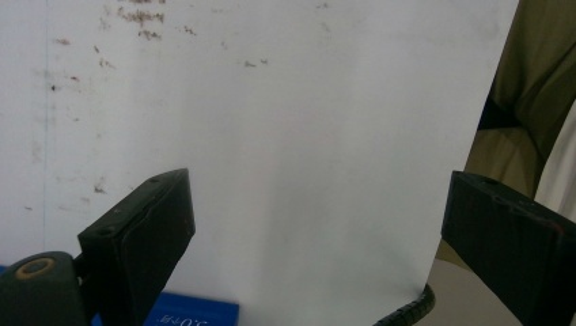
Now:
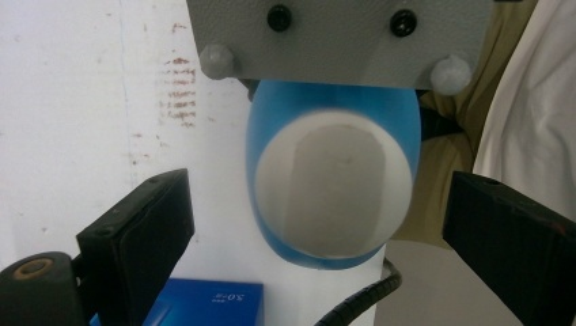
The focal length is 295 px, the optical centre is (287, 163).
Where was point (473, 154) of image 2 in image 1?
[540, 155]
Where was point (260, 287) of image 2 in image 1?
[234, 308]
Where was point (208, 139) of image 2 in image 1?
[180, 63]
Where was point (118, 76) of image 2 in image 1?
out of view
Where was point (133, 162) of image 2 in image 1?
[52, 87]
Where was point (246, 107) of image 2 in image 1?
[250, 18]
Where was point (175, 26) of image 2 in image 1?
out of view
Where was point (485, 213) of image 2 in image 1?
on the gripper
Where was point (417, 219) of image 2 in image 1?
hidden
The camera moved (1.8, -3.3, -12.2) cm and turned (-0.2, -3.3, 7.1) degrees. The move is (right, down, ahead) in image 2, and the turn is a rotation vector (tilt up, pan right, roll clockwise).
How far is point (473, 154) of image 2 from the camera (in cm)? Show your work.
In image 1: (540, 155)
Lens distortion: small
With the camera's turn undone = (540, 155) rotated by (0.2, 3.3, -7.1) degrees = (568, 120)
Disparity in x = 568 - 473 = 95 px
Pixels from centre = 568 - 287 = 281 px
Depth = (focal length · move right - pixels from centre · move ahead) / disparity = (295 · 1.8 - 281 · (-12.2)) / 95 = (531 - (-3428.2)) / 95 = 3959.2 / 95 = 41.7 cm
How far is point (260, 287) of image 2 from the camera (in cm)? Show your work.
In image 1: (234, 308)
Lens distortion: small
With the camera's turn undone = (234, 308) rotated by (0.2, 3.3, -7.1) degrees = (269, 310)
Disparity in y = 310 - 287 = 23 px
Pixels from centre = 310 - 163 = 147 px
Depth = (focal length · move down - pixels from centre · move ahead) / disparity = (295 · (-3.3) - 147 · (-12.2)) / 23 = (-973.5 - (-1793.4)) / 23 = 819.9 / 23 = 35.6 cm
